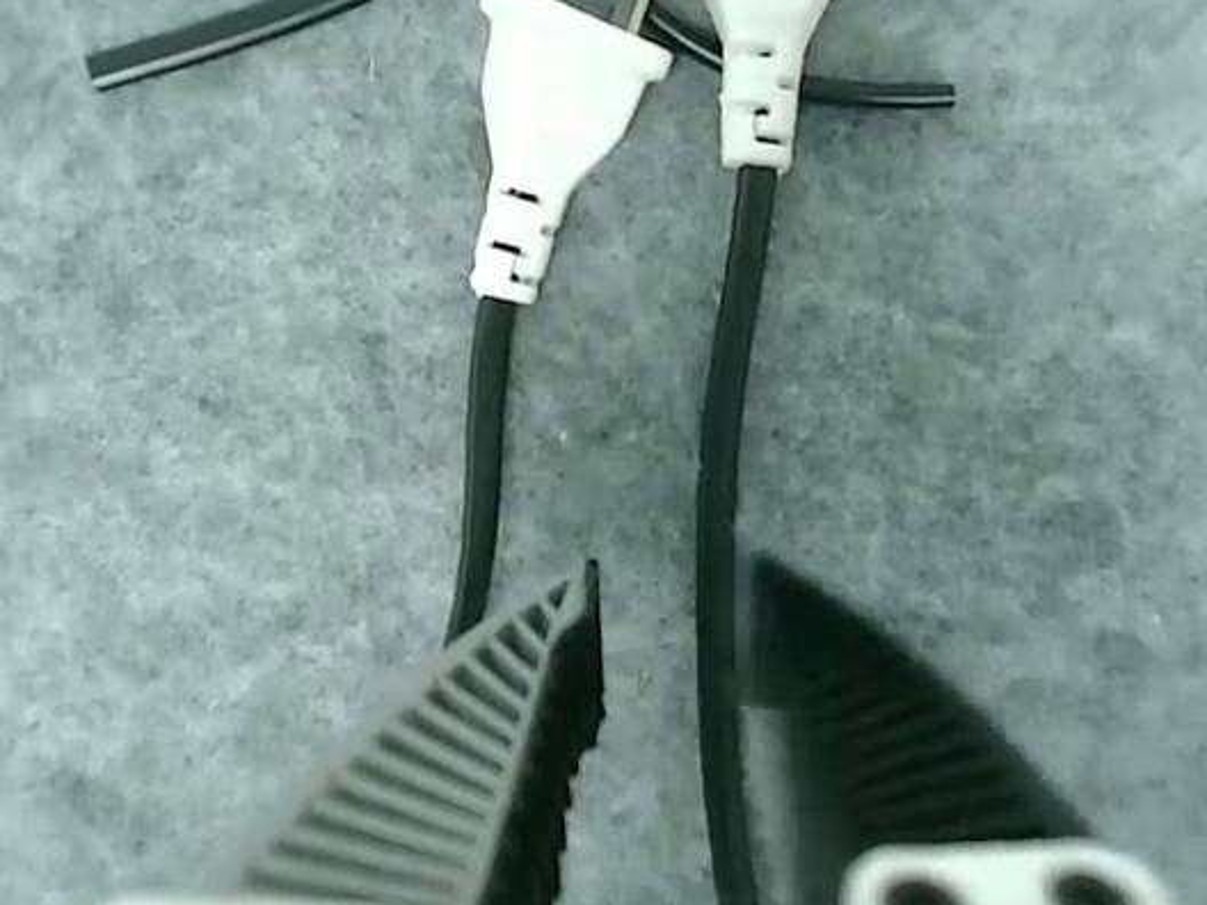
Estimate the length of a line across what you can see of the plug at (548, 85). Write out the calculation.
True size ≈ 1.8 cm
Edges: (482, 83), (645, 88)
Apparent size = √((645 - 482)² + (88 - 83)²) = 163 px
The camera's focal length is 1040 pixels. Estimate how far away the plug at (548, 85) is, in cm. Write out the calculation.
Distance = focal length · true size / apparent size = 1040 · 1.8 / 163 = 11.5 cm
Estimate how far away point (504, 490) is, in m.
0.123
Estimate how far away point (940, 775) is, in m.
0.085
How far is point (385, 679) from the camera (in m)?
0.124
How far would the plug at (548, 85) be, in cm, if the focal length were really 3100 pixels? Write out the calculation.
Distance = focal length · true size / apparent size = 3100 · 1.8 / 163 = 34.2 cm
